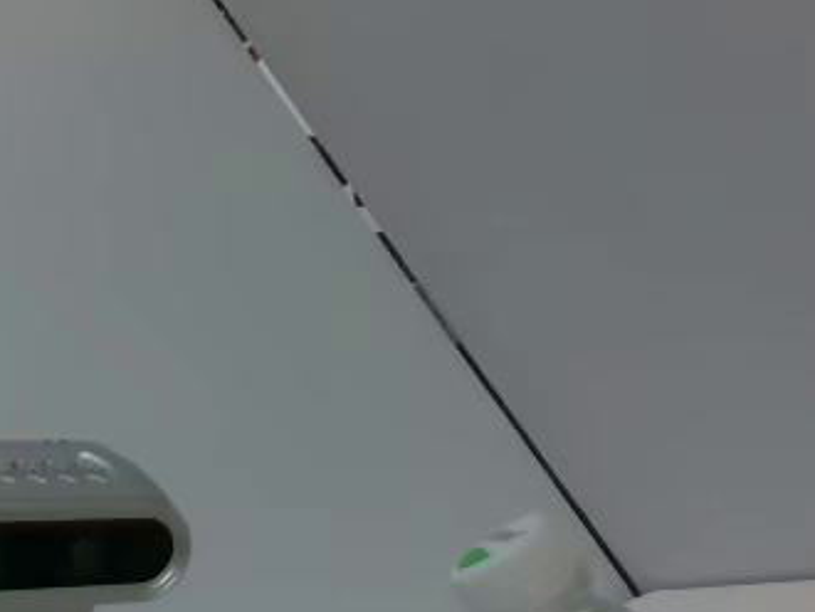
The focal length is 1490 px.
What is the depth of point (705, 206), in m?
0.653
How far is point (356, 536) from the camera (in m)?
0.876
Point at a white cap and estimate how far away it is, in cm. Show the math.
Location: (532, 561)
Endpoints: (465, 602), (581, 535)
Size in pixels = √((581 − 465)² + (602 − 535)²) = 134 px
True size ≈ 3.6 cm
Depth = focal length × true size / size in pixels = 1490 × 3.6 / 134 = 40.0 cm
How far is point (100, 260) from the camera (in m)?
0.858
